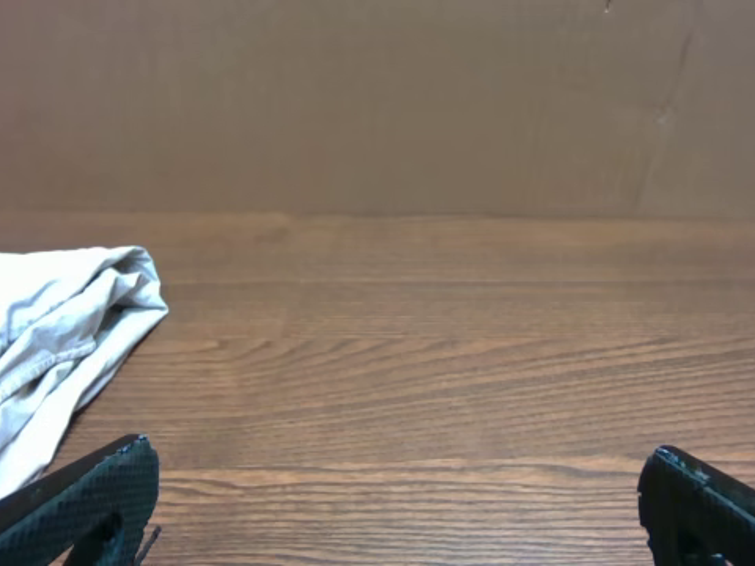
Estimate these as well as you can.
how far is the pale cloth at (25, 323) in front of gripper along the direction its pointing
Use cm. Answer: 19.6 cm in the pointing direction.
Could you work out how far sideways the hand has to go to line up with the pale cloth at (25, 323), in cm? Answer: 23.0 cm to the left or so.
